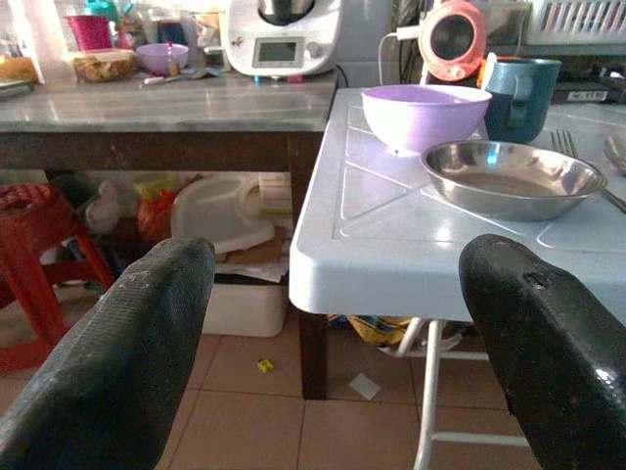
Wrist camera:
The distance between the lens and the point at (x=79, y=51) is 41.5 in.
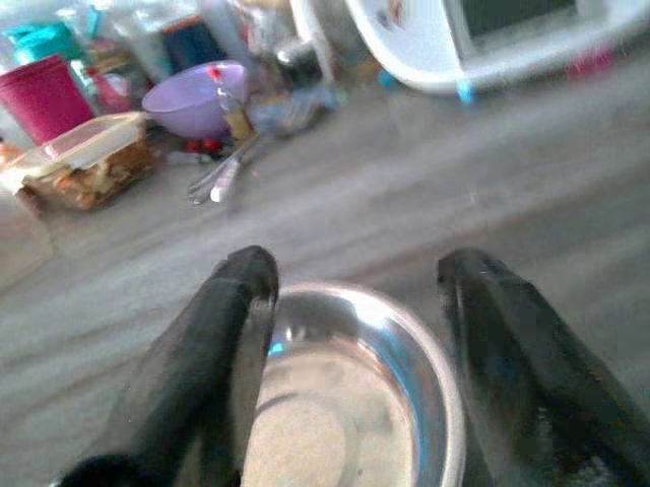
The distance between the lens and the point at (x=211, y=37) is 23.6 in.
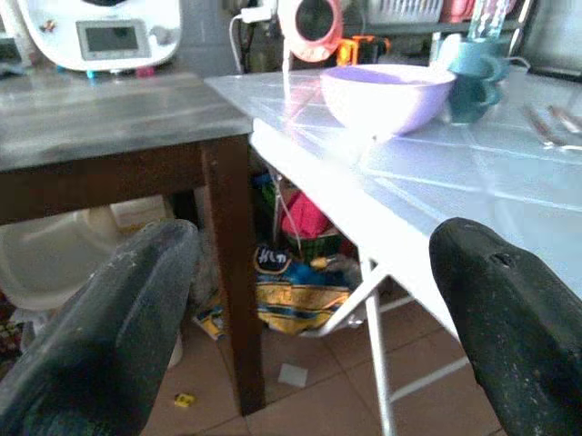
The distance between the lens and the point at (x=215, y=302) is 38.7 in.
